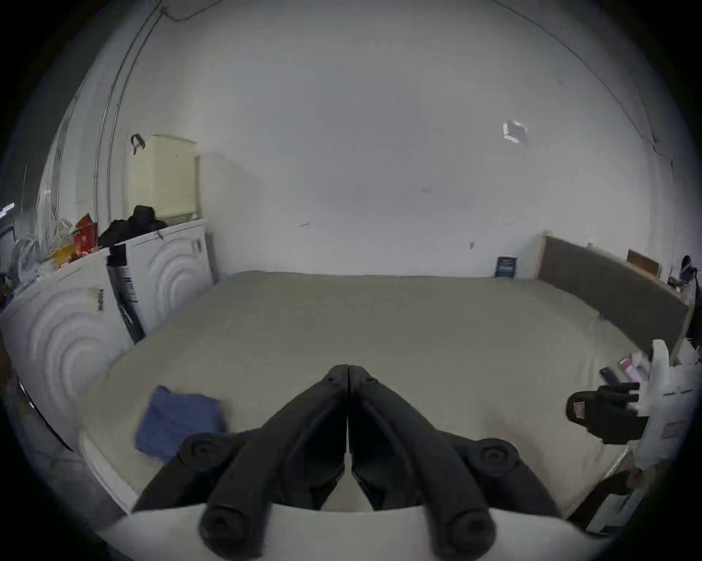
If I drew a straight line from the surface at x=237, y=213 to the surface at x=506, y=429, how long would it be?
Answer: Roughly 144.4 cm
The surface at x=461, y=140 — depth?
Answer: Roughly 87.2 cm
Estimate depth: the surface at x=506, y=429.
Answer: Roughly 26.1 cm
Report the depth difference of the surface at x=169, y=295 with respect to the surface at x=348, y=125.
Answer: Roughly -14.9 cm
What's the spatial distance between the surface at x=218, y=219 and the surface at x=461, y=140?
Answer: Roughly 150.1 cm
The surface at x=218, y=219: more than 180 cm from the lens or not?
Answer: Nope
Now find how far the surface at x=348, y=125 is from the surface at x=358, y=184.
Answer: Roughly 33.3 cm
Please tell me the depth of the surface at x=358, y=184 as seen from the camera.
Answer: Roughly 99.9 cm
